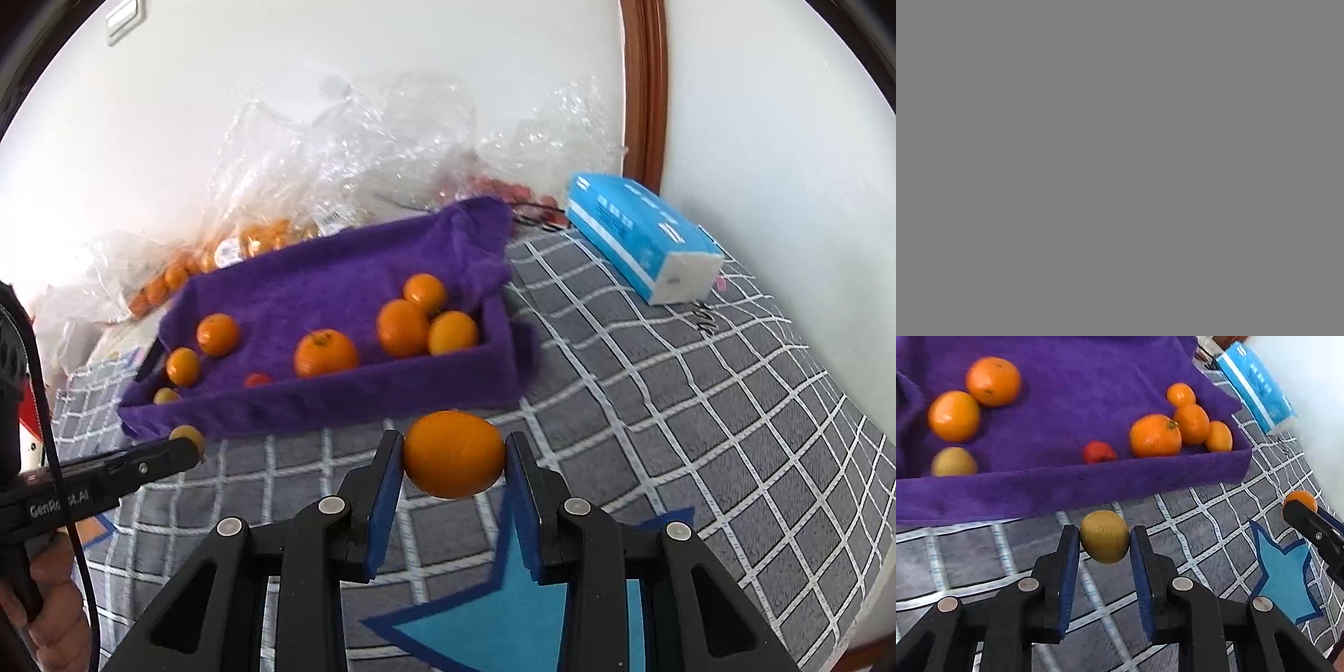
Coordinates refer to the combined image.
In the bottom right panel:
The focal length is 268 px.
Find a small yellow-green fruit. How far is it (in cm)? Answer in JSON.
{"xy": [1105, 536], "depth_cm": 11.5}
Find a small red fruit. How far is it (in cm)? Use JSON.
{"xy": [1098, 451], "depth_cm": 18.4}
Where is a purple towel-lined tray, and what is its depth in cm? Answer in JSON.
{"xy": [1030, 490], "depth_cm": 14.4}
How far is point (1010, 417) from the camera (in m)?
0.193
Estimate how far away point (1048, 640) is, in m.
0.065
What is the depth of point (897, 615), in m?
0.094
